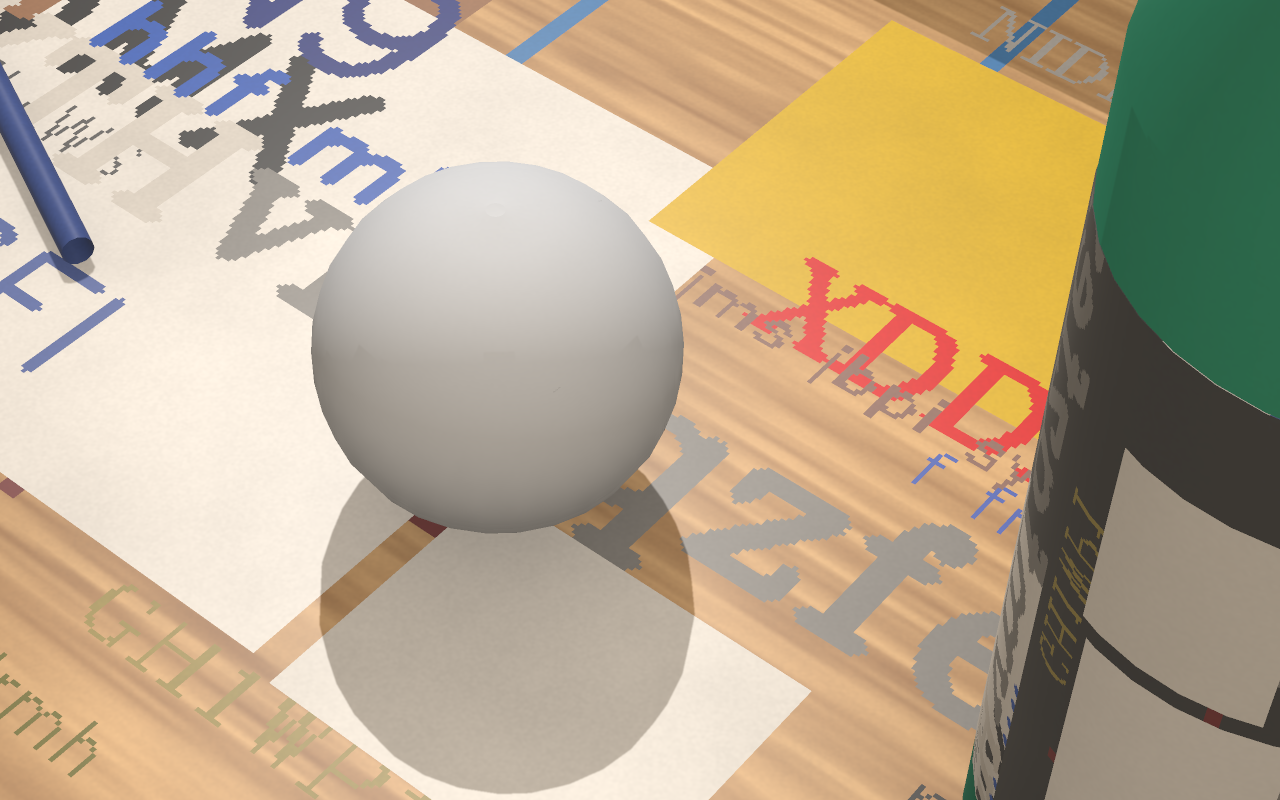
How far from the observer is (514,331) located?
32.2cm

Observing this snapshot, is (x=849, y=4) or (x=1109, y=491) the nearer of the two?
(x=1109, y=491)

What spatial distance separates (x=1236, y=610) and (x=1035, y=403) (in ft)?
0.445

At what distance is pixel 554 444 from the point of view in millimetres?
327

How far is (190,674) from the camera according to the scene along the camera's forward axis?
1.114ft

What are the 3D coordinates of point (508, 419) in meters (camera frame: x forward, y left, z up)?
(0.324, 0.017, -0.003)

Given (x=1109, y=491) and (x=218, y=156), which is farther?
(x=218, y=156)

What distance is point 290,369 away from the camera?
380mm

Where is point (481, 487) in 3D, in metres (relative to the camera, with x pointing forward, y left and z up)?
(0.330, 0.021, -0.012)

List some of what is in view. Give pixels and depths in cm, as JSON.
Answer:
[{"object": "ball", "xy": [497, 347], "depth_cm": 32.2}]

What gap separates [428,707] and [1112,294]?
5.24 inches

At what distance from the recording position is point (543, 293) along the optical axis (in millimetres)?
324

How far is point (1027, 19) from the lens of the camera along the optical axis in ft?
1.462

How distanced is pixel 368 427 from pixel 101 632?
0.164 feet

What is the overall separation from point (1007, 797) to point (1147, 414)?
0.075 m

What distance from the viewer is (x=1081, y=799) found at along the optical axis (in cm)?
28.1

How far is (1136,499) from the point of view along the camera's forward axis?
247mm
